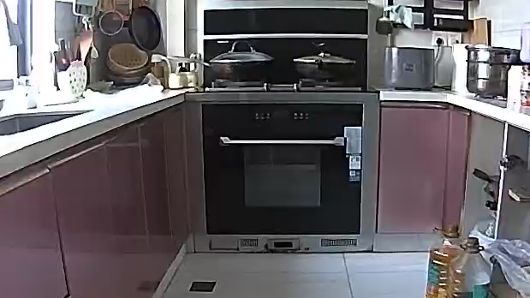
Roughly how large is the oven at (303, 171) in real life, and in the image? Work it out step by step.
Real size ≈ 83.0 cm
Edges: (200, 171), (375, 171)
Apparent size = 375 - 200 = 175 px
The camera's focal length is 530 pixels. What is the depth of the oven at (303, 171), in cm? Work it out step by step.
Distance from the camera = focal length × real size / apparent size = 530 × 83.0 / 175 = 251.4 cm
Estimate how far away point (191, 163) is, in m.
2.450
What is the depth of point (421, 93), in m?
2.412
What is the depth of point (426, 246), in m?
2.617
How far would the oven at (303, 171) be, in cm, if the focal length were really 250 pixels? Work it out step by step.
Distance from the camera = focal length × real size / apparent size = 250 × 83.0 / 175 = 118.6 cm
